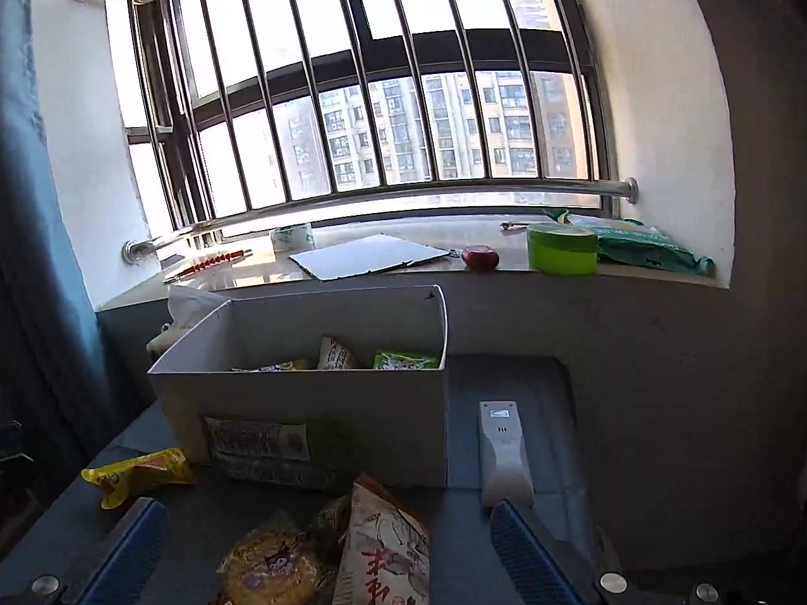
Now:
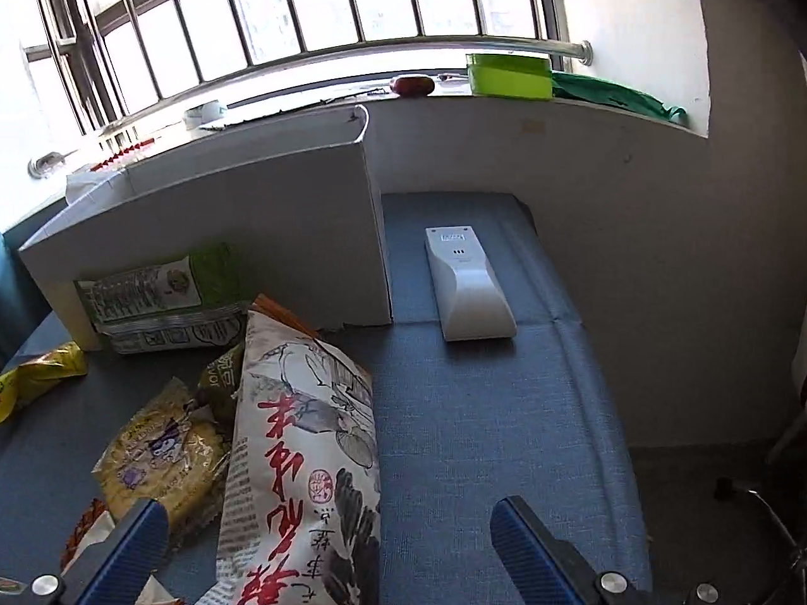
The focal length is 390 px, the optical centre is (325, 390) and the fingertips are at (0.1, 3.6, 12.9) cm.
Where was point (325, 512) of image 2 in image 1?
out of view
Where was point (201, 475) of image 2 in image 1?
[309, 587]
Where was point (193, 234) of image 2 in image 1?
[312, 409]
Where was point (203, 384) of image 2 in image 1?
[313, 525]
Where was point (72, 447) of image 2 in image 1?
[185, 545]
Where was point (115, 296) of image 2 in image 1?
[238, 438]
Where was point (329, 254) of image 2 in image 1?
[410, 439]
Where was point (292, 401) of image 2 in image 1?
[384, 554]
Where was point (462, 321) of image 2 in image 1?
[496, 492]
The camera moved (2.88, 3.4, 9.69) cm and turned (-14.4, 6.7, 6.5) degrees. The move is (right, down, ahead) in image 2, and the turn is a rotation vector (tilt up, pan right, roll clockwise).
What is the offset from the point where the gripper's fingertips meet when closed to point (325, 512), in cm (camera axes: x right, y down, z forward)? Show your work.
Same point in image 1: out of view, so can't triangulate
Depth ≈ 11.4 cm
Right of the camera = (x − centre x) × depth ÷ focal length = (325 − 325) × 11.4 ÷ 390 = 0.0 cm
Down from the camera = (y − centre y) × depth ÷ focal length = (512 − 390) × 11.4 ÷ 390 = 3.6 cm
From the fingertips = (right, down, depth) − fingertips = (0.0, 3.6, 11.4) − (0.1, 3.6, 12.9) = (-0.1, 0.0, -1.5) cm
Between the fingers? yes
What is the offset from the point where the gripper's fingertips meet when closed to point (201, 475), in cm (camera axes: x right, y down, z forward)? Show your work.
Same point in image 1: (309, 587)
Lens distortion: too large to triangulate
Depth ≈ 17.6 cm
Right of the camera ≈ -5.9 cm
Down from the camera ≈ 4.1 cm
From the fingertips = (right, down, depth) − fingertips = (-5.9, 4.1, 17.6) − (0.1, 3.6, 12.9) = (-6.0, 0.5, 4.7) cm
Between the fingers? no
